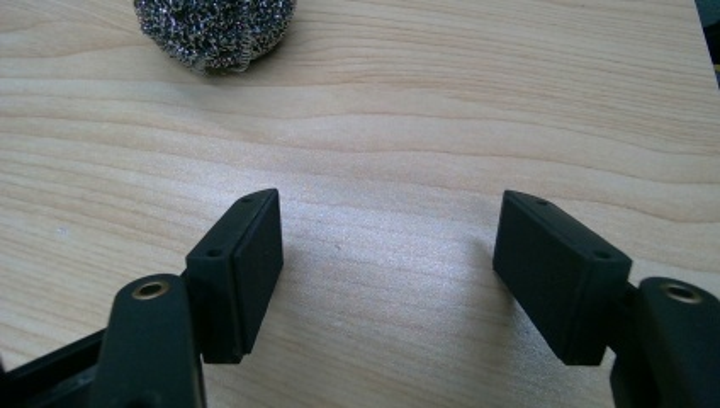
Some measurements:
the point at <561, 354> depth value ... 69 mm
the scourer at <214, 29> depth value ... 121 mm
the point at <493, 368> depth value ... 96 mm
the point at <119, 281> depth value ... 106 mm
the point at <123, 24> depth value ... 157 mm
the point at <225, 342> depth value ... 67 mm
